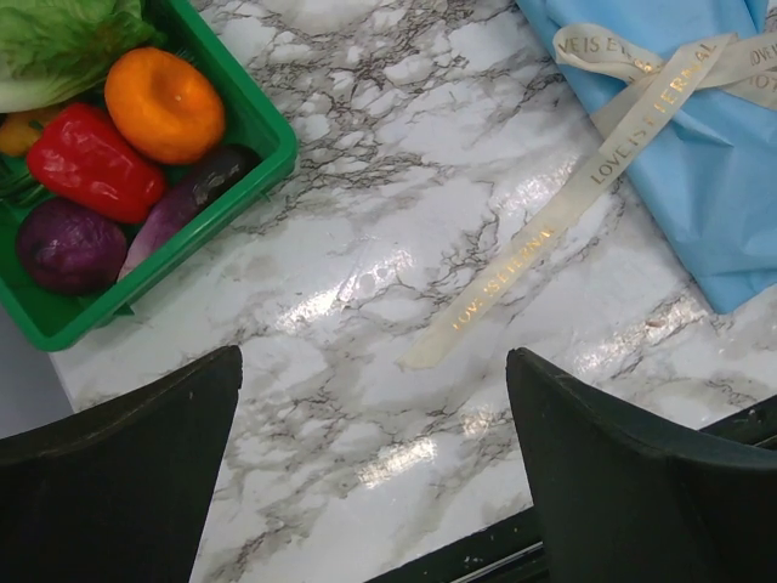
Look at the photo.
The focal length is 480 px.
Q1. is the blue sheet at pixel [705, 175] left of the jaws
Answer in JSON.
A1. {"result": false}

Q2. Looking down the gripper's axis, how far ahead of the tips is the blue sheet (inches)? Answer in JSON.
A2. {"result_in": 7.7}

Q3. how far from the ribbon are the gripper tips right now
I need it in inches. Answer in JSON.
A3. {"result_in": 13.5}

